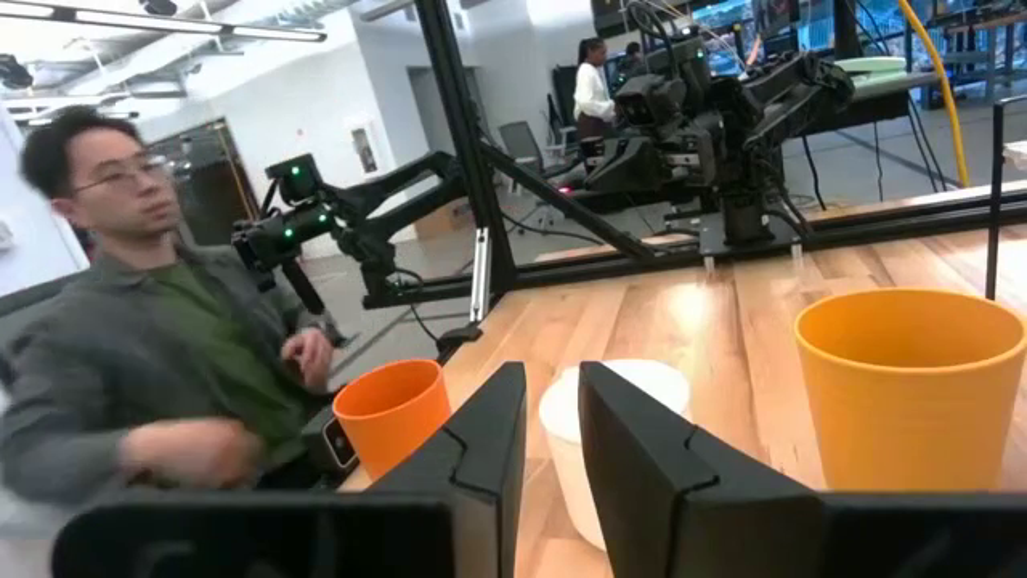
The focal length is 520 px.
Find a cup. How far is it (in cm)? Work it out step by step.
Position in the image: (408, 410)
Edge pixels: (348, 439), (443, 385)
Size in pixels = sqrt((443 - 348)**2 + (439 - 385)**2) = 109 px
Real size ~ 7.0 cm
Depth = focal length * real size / size in pixels = 520 * 7.0 / 109 = 33.4 cm
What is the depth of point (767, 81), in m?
0.650
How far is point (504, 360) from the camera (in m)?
0.601
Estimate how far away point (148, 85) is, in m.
4.640
